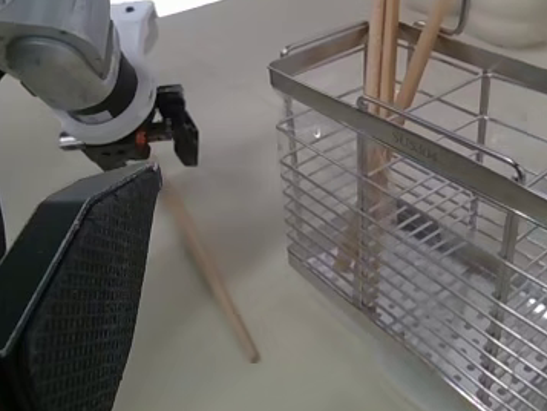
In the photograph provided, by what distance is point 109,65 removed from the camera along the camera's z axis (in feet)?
1.036

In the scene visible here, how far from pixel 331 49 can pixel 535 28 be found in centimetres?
41.2

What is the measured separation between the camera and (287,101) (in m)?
0.289

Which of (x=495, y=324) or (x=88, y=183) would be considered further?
(x=495, y=324)

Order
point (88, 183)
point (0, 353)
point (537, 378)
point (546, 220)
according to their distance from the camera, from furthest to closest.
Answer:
point (537, 378), point (546, 220), point (88, 183), point (0, 353)

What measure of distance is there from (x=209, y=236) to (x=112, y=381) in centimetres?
31.9

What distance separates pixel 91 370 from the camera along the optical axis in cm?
7.4

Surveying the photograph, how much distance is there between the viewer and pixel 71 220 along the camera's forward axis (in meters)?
0.073

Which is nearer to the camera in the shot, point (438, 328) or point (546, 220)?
point (546, 220)

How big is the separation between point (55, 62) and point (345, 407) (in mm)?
212

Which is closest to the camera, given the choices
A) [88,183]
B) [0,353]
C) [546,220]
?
[0,353]

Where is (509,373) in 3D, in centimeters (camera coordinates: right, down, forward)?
(9.7, 6.8, 25.5)

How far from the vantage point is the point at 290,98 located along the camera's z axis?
0.276 m

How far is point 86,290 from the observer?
73mm

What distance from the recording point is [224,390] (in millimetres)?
308

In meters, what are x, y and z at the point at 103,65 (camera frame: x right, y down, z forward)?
(-0.086, -0.071, 0.302)

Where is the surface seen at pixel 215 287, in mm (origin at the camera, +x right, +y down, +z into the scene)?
(-34, 47, 360)

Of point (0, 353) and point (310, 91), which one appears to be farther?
point (310, 91)

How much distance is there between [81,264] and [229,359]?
0.261 metres

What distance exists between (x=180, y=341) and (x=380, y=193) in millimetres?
138

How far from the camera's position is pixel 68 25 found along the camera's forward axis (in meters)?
0.273

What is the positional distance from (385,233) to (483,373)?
0.240 ft

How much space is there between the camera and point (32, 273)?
0.215 ft
